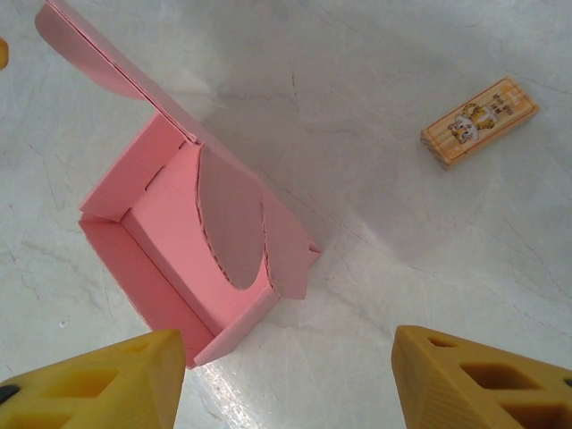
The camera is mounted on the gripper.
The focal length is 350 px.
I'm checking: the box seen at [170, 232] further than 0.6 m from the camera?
no

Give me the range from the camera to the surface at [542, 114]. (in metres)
roughly 0.216 m

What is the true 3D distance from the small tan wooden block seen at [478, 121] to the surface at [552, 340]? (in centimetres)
roughly 13.3 cm

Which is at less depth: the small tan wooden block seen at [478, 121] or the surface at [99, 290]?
the small tan wooden block seen at [478, 121]

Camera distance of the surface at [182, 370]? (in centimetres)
roughly 9.4 cm

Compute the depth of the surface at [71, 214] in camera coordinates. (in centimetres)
roughly 32.1 cm

